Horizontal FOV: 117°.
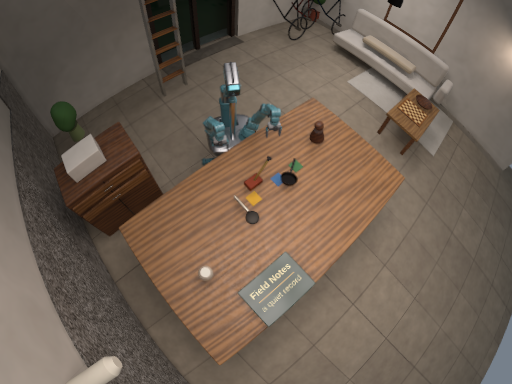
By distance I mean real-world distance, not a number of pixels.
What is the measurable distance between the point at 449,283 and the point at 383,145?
2.242 meters

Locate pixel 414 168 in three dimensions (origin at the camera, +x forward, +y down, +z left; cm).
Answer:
(329.7, -35.8, -241.2)

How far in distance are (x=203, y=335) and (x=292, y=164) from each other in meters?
1.579

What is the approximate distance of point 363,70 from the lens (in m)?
4.279

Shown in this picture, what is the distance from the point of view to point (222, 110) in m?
2.311

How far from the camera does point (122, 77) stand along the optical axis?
11.319 feet

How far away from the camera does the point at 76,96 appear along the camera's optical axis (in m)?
3.033

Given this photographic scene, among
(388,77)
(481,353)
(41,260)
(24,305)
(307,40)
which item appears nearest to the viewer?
(24,305)

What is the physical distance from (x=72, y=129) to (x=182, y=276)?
1.878m

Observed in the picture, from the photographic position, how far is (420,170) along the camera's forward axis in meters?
3.292

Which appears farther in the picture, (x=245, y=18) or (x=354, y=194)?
(x=245, y=18)

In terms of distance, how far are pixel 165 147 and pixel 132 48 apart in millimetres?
1821

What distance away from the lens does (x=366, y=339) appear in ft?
7.371

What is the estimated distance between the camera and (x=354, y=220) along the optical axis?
203.2 centimetres

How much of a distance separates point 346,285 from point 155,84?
406.3cm

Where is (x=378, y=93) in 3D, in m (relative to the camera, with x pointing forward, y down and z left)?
(3.963, -1.791, -2.227)

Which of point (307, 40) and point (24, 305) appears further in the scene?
point (307, 40)

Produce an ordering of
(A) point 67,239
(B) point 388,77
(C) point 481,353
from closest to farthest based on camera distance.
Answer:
1. (A) point 67,239
2. (C) point 481,353
3. (B) point 388,77

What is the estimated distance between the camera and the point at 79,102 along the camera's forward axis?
124.05 inches

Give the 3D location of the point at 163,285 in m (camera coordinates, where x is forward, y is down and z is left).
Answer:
(1.702, 0.697, 0.689)

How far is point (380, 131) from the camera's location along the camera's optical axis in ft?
11.383

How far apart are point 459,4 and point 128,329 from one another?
6.437 m

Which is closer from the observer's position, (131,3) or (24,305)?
(24,305)
